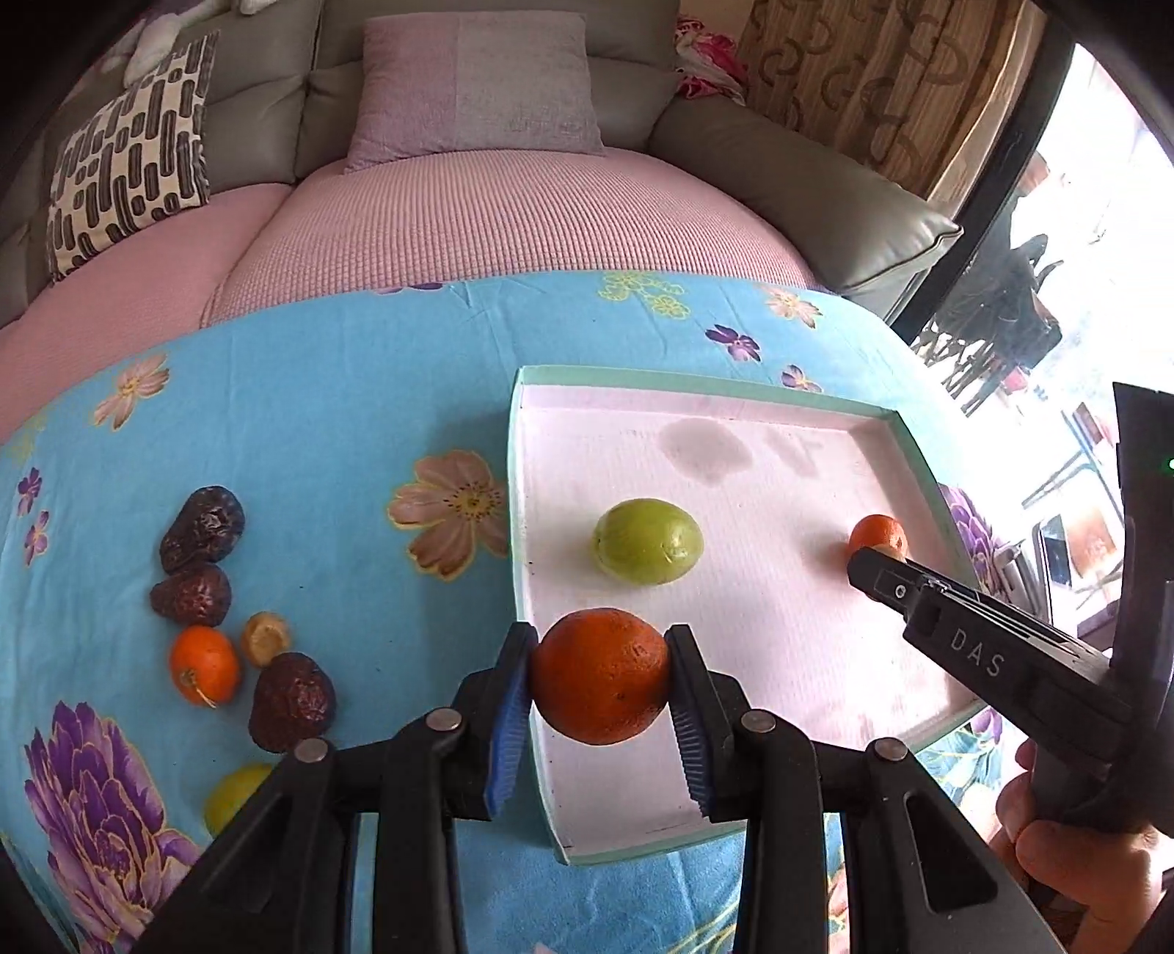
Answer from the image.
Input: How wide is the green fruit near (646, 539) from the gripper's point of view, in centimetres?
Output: about 5.1 cm
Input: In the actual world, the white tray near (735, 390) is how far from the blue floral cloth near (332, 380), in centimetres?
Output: about 25.6 cm
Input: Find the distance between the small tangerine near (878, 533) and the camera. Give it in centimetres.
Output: about 22.1 cm
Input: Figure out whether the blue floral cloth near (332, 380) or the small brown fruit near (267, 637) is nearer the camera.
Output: the small brown fruit
